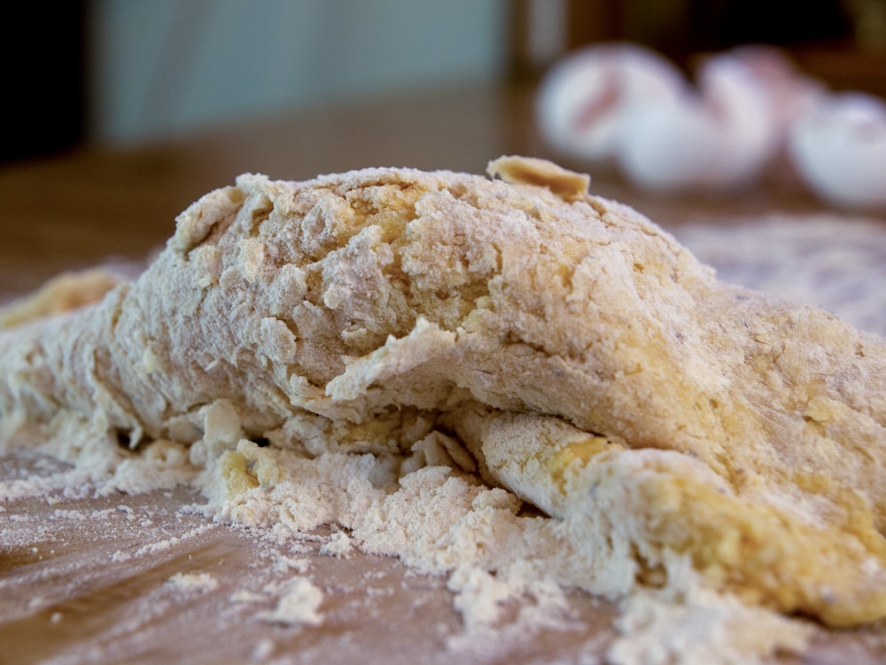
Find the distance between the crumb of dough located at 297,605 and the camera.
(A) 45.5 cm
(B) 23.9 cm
B

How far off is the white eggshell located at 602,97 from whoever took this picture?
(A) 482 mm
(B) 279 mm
A

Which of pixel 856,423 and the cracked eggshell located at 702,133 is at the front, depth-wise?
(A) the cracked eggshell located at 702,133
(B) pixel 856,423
B

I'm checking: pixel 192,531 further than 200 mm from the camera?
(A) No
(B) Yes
B

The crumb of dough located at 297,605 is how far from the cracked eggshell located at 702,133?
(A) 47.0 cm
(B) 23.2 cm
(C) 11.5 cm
B

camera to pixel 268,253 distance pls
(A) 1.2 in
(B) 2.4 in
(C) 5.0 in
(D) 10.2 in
D

